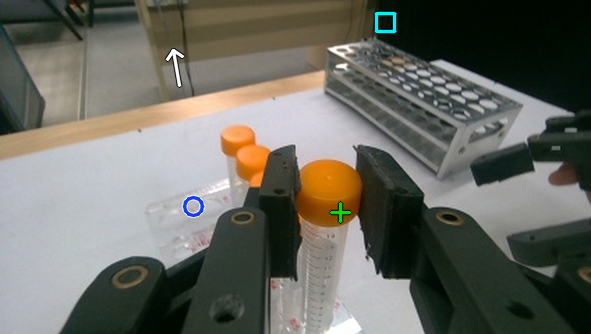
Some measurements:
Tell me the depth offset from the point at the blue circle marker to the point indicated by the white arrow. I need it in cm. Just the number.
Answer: 123.2
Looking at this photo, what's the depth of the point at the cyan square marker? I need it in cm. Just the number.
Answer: 142.8
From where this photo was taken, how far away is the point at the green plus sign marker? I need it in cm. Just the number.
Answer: 9.0
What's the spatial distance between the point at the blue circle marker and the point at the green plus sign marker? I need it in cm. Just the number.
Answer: 14.1
